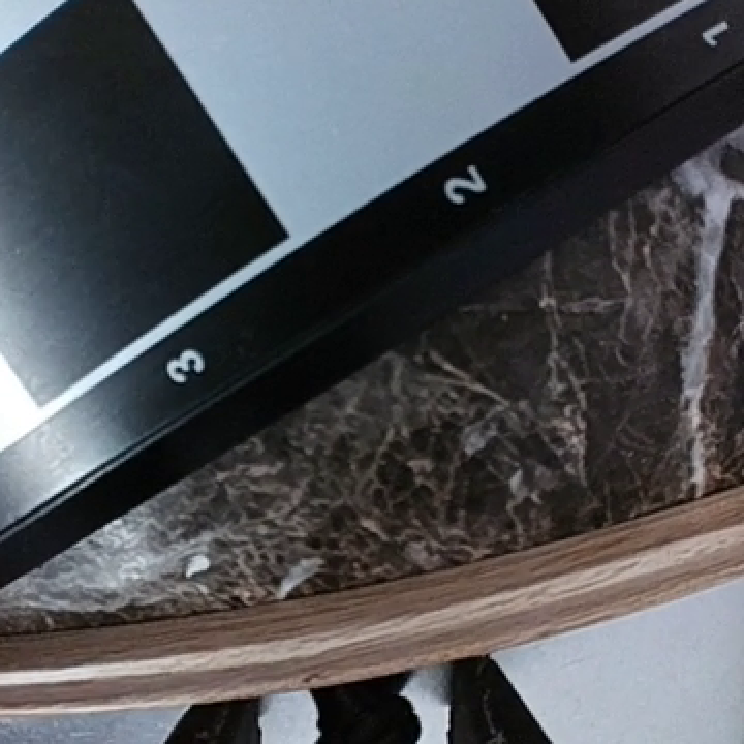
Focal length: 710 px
how far is the hand from the small black pawn at the finger tips
(in inches) Use a full sentence.
Measured from the fingertips, the small black pawn is 0.3 inches away.

